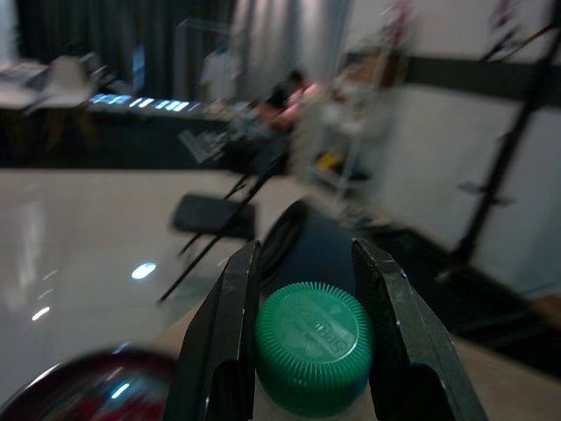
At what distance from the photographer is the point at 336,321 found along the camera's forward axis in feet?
0.256

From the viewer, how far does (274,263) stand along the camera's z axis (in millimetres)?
420

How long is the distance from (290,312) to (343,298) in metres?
0.013

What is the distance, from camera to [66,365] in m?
0.310

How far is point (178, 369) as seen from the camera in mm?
66

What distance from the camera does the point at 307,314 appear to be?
3.15 inches

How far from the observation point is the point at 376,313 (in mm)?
81

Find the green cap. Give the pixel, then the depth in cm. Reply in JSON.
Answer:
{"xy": [313, 342], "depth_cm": 7.4}

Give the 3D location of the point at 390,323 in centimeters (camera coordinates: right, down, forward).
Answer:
(2.3, 2.4, 7.3)

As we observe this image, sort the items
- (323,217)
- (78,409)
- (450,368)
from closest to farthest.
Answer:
(450,368) < (78,409) < (323,217)

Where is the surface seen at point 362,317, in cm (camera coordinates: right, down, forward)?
(1.9, 2.5, 8.0)

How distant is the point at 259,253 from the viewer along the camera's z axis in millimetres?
97

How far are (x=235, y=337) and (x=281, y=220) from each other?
1.395ft

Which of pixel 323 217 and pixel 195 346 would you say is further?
pixel 323 217

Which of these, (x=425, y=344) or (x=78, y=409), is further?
(x=78, y=409)

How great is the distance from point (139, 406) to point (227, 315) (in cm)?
31.6

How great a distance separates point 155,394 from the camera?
1.068ft

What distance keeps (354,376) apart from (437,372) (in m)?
0.016
